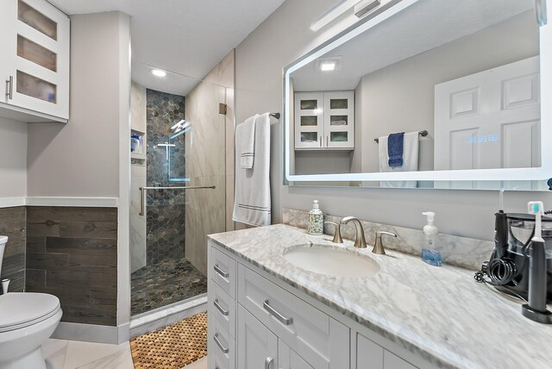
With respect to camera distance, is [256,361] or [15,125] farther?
[15,125]

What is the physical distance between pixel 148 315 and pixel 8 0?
2.22m

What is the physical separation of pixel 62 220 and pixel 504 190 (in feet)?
8.18

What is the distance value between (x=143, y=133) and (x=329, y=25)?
1.80 m

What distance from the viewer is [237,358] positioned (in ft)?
3.23

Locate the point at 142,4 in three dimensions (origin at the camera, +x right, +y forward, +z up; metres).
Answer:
(-0.94, 1.64, 1.26)

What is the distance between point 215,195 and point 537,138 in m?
2.24

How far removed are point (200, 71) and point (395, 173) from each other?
7.94ft

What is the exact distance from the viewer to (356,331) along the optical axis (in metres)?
0.53

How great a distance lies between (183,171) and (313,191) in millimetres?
1544

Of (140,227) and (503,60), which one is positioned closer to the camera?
(503,60)

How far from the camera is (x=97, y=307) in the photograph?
1675mm

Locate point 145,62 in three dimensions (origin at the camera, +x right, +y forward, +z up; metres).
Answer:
(-1.34, 2.38, 1.25)

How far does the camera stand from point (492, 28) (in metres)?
0.75

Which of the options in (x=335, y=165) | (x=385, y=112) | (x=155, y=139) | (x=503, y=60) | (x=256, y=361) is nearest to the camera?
(x=503, y=60)

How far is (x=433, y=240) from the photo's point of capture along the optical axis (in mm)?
832

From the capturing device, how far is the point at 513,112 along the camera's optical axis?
713 mm

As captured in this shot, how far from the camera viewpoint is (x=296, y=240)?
1.15 meters

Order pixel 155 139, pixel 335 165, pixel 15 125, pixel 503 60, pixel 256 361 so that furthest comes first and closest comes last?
pixel 155 139 → pixel 15 125 → pixel 335 165 → pixel 256 361 → pixel 503 60

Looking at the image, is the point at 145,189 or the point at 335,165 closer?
the point at 335,165

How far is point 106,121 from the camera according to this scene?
170cm

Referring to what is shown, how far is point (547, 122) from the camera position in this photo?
659 mm

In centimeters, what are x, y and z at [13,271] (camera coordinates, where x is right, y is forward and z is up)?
(-188, 167, -62)
